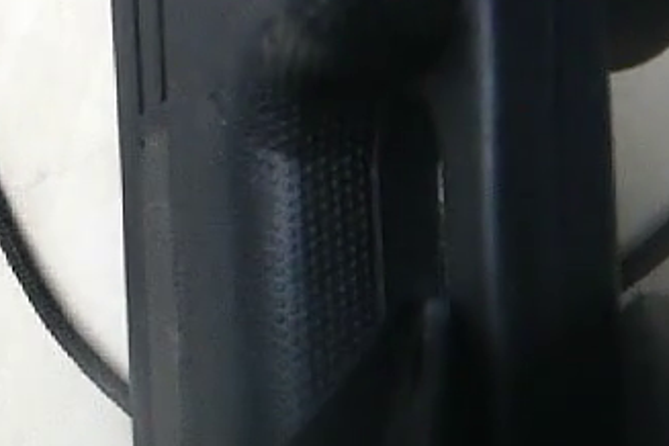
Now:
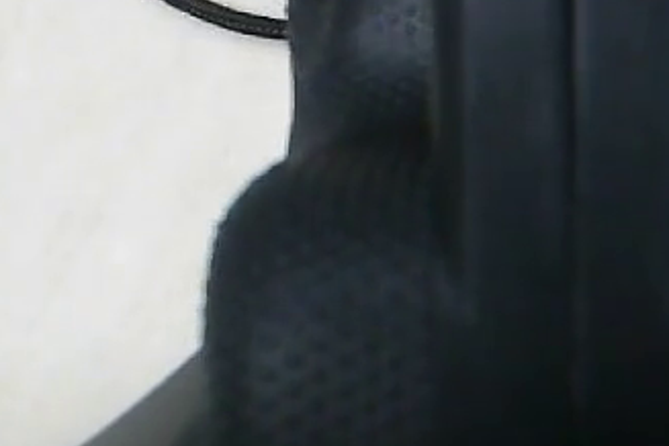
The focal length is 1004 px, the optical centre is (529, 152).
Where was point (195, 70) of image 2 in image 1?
hidden
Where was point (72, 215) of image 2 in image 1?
out of view
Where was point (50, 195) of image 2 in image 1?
out of view
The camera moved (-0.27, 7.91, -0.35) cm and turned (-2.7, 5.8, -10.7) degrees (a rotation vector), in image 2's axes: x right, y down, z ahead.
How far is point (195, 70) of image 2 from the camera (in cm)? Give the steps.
Match in image 1: hidden, so can't triangulate
Estimated depth ~ 31.1 cm
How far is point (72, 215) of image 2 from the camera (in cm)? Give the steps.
Match in image 1: out of view, so can't triangulate
Estimated depth ~ 32.0 cm
